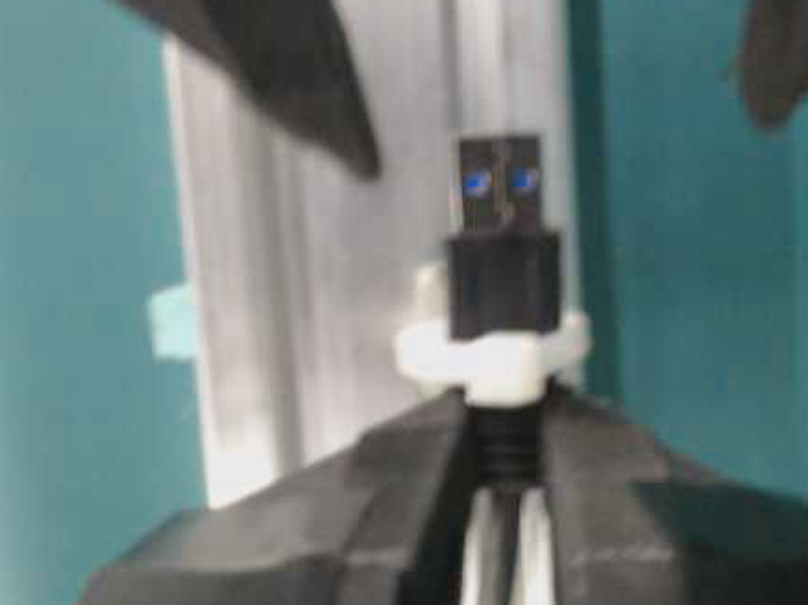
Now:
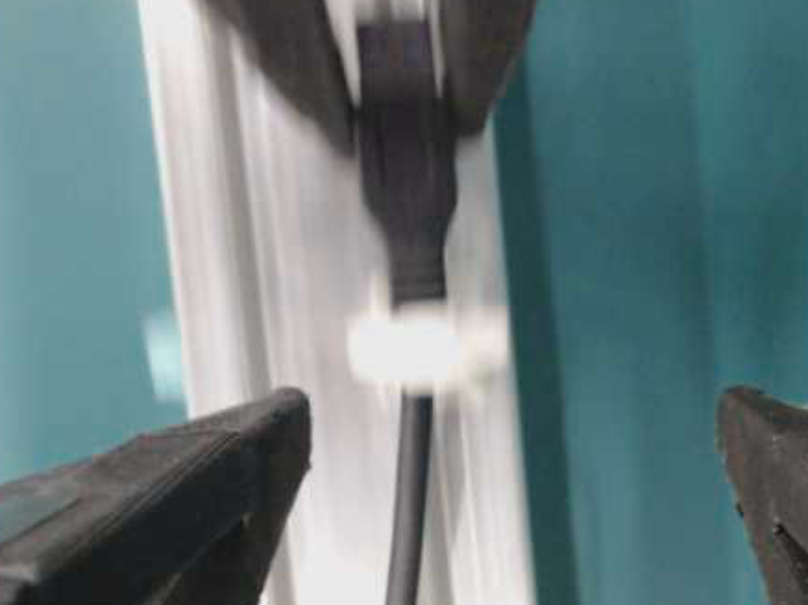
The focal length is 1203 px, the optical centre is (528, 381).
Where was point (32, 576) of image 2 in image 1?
on the gripper
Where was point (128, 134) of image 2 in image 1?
[130, 58]
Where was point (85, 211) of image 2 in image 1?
[79, 149]
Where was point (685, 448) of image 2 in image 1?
[757, 441]
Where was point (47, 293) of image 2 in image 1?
[33, 243]
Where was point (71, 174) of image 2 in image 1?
[61, 104]
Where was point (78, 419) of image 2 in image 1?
[70, 389]
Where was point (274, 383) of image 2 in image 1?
[300, 366]
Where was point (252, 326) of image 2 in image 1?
[275, 300]
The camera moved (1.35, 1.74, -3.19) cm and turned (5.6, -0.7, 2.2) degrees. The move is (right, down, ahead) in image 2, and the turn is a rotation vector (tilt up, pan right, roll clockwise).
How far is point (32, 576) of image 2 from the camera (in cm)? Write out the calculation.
Match in image 1: it moves with the camera, so can't triangulate
Depth by eye ≈ 8.1 cm
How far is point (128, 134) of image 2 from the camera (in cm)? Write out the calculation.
Match in image 1: (130, 58)
Lens distortion: small
Corrected for the turn = (130, 58) rotated by (-5.6, 0.7, -2.2) degrees = (145, 197)
Disparity in y = 197 − 134 = 63 px
Pixels from centre = 197 − 381 = -184 px
Depth = (focal length × move down − pixels from centre × move ahead) ÷ disparity = (1203 × 1.74 − (-184) × (-3.19)) ÷ 63 = (2093.22 − 586.96) ÷ 63 = 1506.26 ÷ 63 = 23.9 cm
